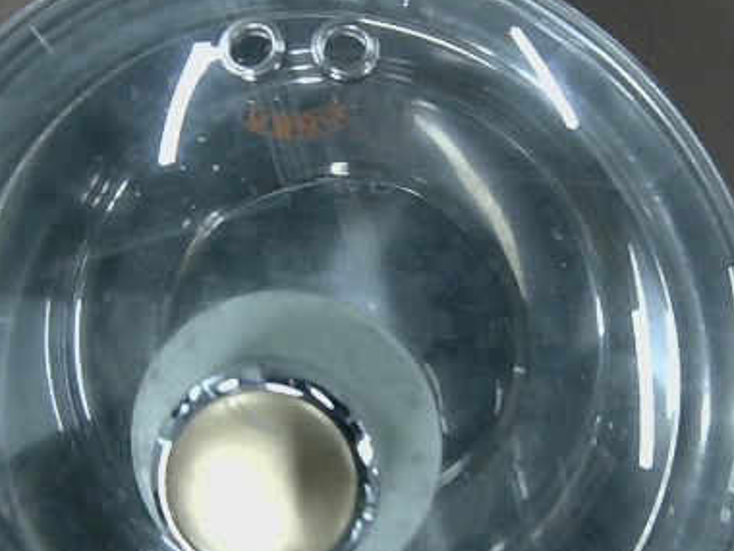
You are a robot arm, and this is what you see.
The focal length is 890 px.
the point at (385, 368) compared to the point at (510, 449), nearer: the point at (385, 368)
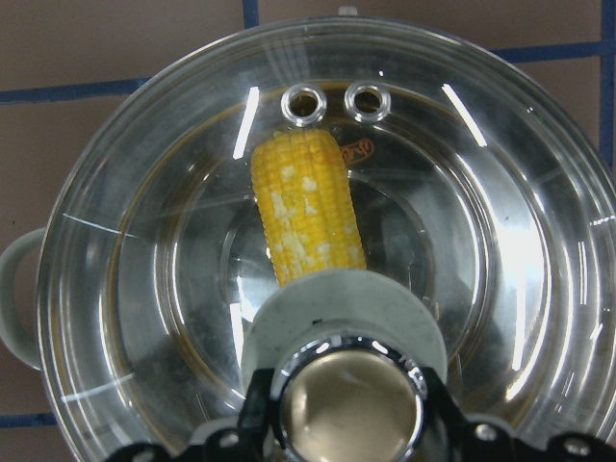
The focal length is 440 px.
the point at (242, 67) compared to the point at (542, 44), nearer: the point at (242, 67)
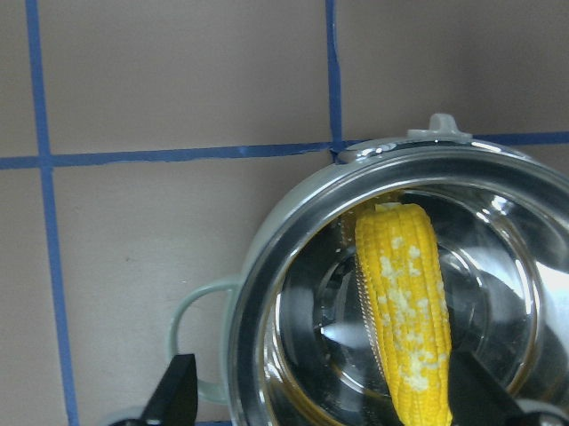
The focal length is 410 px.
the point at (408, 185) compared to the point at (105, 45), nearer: the point at (408, 185)
